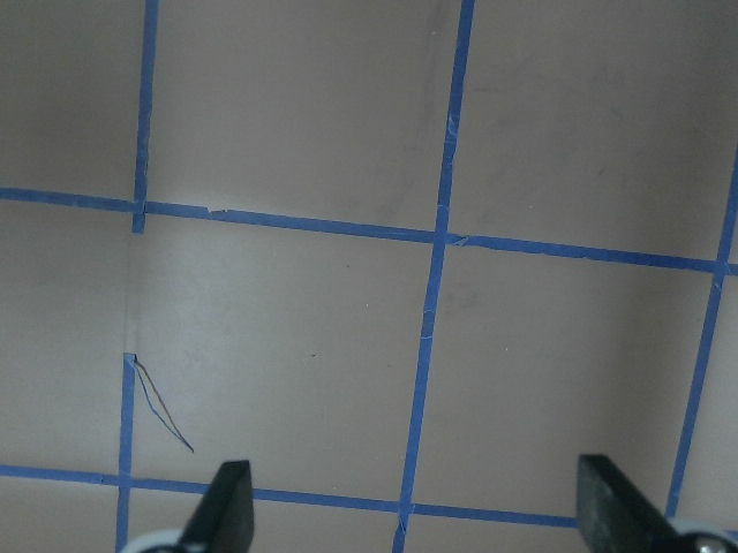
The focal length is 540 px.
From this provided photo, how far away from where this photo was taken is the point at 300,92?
42.3 centimetres

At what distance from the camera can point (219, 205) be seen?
1.425ft

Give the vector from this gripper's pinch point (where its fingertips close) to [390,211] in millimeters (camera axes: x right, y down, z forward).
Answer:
(4, -111, 277)

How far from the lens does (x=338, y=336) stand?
45.1 cm

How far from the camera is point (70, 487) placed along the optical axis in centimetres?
46.7

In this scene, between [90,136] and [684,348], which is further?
[684,348]

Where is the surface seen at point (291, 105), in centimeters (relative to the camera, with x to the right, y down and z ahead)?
(-6.3, -13.5, 42.4)

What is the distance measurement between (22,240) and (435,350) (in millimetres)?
352

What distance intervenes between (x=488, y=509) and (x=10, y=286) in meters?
0.450

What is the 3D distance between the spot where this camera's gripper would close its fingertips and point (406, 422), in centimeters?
31.1

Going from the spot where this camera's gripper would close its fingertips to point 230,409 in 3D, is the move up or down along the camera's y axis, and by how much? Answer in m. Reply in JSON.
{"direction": "down", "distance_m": 0.056}

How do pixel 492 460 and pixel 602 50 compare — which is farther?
pixel 492 460

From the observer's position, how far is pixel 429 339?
0.453m

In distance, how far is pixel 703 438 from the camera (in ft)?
1.540

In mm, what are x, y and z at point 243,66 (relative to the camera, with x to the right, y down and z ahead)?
(-100, -165, 419)

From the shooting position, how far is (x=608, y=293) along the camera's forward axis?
0.450m

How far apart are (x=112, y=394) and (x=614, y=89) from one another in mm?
484

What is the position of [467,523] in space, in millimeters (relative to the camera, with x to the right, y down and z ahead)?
(86, 220, 478)

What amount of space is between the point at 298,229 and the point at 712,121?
1.135 feet

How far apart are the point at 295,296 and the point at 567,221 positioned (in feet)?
0.763

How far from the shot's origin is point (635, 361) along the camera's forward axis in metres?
0.458

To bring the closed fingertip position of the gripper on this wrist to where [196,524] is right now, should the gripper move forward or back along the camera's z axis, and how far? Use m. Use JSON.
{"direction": "back", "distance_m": 0.048}

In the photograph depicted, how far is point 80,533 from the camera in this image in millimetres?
473

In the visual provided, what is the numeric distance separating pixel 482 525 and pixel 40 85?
0.521 meters

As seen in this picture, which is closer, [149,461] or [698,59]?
[698,59]
